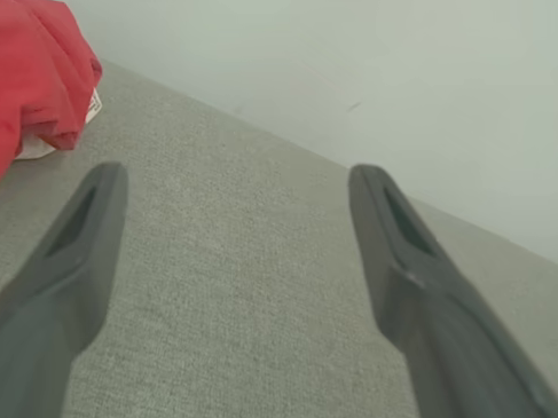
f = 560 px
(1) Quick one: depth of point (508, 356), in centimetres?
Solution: Around 7.4 cm
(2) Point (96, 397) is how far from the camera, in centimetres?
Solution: Around 21.8 cm
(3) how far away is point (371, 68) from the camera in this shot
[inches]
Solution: Around 25.9 in
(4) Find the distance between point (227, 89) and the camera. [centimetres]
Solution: Around 65.3 cm
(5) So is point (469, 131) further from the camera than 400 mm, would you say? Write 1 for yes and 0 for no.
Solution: 1
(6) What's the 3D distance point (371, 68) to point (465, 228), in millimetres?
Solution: Around 219 mm
